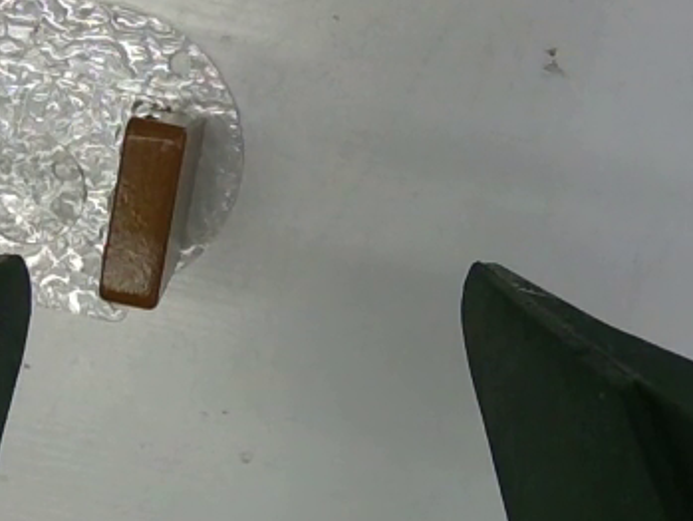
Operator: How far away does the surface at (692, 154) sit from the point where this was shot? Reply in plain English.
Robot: The z-distance from the camera to the surface at (692, 154) is 0.332 meters.
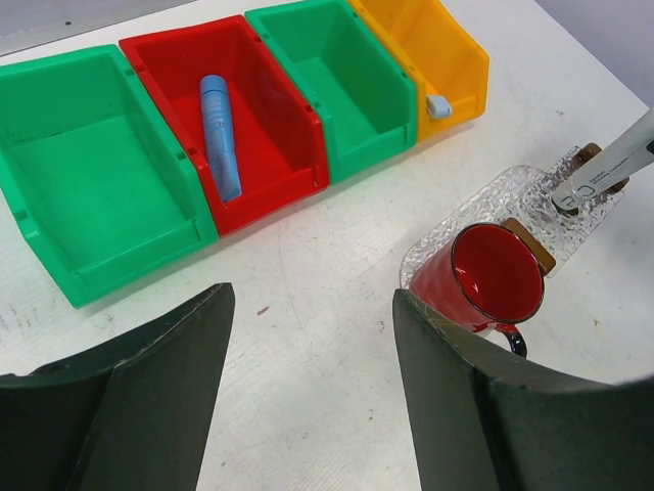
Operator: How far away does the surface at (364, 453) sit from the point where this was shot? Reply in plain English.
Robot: The z-distance from the camera to the surface at (364, 453) is 0.335 meters.
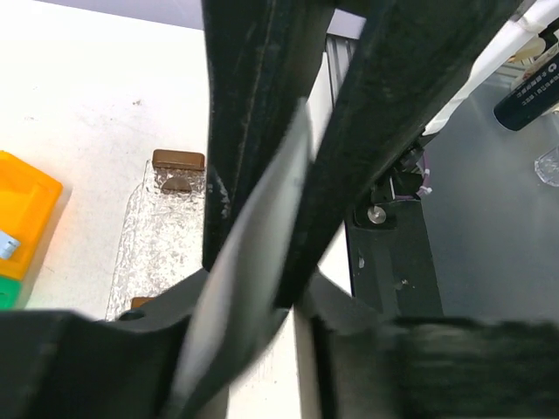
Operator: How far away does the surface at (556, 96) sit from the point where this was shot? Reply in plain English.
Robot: The z-distance from the camera to the surface at (556, 96) is 0.594 meters.
